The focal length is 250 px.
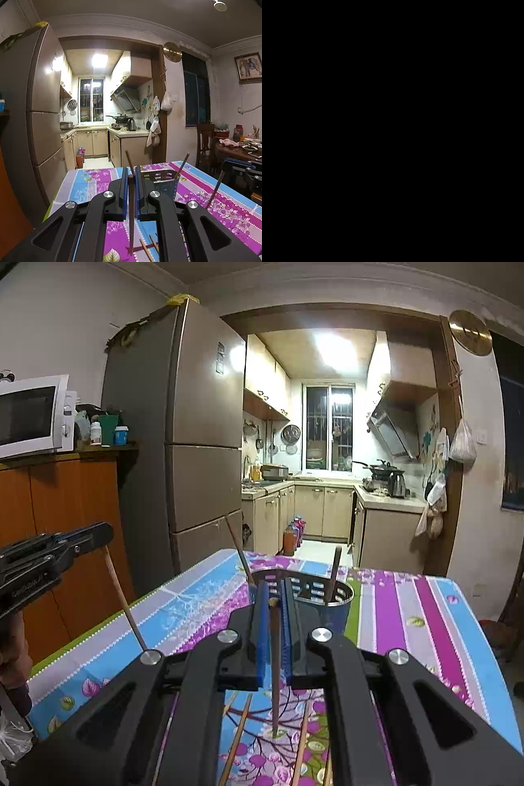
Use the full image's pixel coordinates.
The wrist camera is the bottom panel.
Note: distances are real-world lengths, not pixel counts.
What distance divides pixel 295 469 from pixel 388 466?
1665mm

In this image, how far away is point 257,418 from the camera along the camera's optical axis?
3127 mm

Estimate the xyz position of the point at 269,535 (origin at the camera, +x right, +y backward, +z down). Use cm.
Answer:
(6.5, -227.5, 10.5)

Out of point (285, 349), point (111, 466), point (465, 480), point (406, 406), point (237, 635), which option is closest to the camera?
point (237, 635)

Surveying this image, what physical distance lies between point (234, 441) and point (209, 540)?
0.552 meters

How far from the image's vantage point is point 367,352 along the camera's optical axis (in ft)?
6.746

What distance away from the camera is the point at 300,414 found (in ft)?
11.075

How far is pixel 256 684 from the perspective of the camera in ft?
0.206

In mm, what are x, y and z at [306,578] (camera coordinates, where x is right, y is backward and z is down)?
(68, -371, 84)

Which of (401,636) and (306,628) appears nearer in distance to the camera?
(306,628)

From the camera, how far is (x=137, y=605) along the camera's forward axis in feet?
1.640

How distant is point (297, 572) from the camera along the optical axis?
376 millimetres

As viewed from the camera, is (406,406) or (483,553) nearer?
(483,553)

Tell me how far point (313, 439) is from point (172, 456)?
2.991 metres

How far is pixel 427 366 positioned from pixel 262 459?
98.77 inches

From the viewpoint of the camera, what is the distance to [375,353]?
71.98 inches

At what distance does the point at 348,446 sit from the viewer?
3.363 m
